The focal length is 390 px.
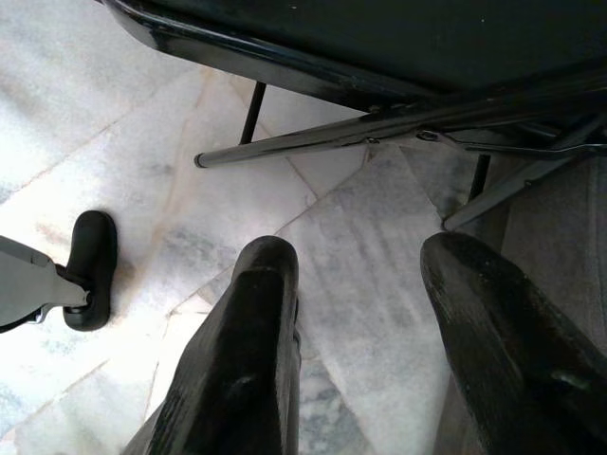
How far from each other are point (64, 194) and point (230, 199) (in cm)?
27.3

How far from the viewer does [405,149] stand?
0.66 meters

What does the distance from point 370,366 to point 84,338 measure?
47.3 centimetres

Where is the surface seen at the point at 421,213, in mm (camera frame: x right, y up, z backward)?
(199, 16, -654)

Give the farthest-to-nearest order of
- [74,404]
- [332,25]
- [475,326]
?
[74,404]
[332,25]
[475,326]

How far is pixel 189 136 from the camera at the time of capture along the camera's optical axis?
633 mm

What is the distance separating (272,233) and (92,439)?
44.3 cm

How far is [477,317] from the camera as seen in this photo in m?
0.07

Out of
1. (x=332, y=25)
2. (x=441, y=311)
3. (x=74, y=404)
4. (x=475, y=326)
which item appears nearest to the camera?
(x=475, y=326)

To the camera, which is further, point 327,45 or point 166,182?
point 166,182

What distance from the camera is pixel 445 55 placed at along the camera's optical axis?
235 millimetres

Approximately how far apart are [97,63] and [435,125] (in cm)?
61.0

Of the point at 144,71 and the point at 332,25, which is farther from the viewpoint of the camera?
the point at 144,71

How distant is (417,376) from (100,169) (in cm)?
63.2

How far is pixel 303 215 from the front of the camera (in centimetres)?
64.7

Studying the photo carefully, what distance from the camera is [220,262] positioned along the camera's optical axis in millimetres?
637

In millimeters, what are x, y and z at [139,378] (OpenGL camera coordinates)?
(-269, -255, -625)

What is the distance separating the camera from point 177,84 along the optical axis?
62.8cm

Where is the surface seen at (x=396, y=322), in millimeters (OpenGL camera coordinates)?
(156, -168, -648)

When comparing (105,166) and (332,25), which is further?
(105,166)

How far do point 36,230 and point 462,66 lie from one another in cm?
67.5

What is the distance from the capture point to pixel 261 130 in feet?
2.10

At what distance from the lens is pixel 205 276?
63.5 centimetres
